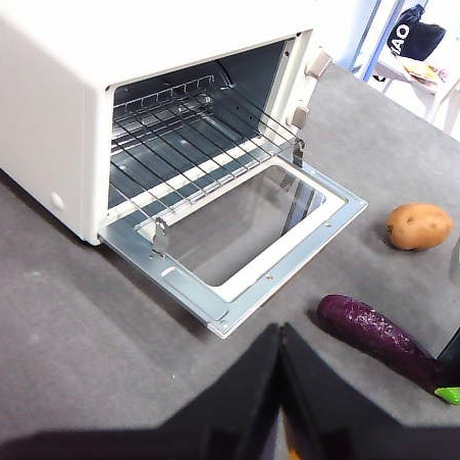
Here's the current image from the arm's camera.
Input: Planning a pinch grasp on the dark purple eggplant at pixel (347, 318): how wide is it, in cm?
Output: Maybe 4.0 centimetres.
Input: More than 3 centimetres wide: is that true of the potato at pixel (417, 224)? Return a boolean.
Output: True
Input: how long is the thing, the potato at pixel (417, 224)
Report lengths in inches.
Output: 3.4 inches or so.
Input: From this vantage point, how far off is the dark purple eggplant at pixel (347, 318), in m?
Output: It's roughly 0.478 metres from the lens.
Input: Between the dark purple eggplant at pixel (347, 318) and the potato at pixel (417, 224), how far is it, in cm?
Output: The distance is about 18.9 centimetres.
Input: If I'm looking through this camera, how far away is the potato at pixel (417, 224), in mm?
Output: Roughly 595 millimetres from the viewpoint.
